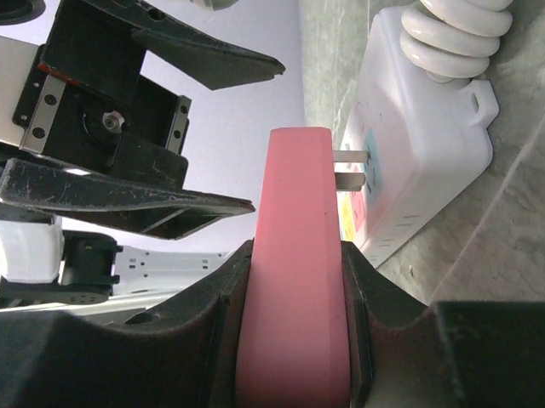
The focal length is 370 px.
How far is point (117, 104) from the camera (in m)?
0.233
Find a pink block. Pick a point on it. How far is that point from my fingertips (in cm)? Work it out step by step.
Where the fingertips would meet: at (303, 248), depth ≈ 14.9 cm
Pink block: at (291, 365), depth ≈ 9.2 cm
Ahead = object depth - fingertip depth = 9.2 - 14.9 = -5.7 cm
Right of the fingertips ≈ -0.1 cm
Down from the fingertips ≈ 2.2 cm
Total distance = √(ahead² + right² + down²) = √((-5.7)² + (-0.1)² + 2.2²) = 6.1 cm
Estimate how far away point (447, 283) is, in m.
0.183
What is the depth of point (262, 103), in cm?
80.0
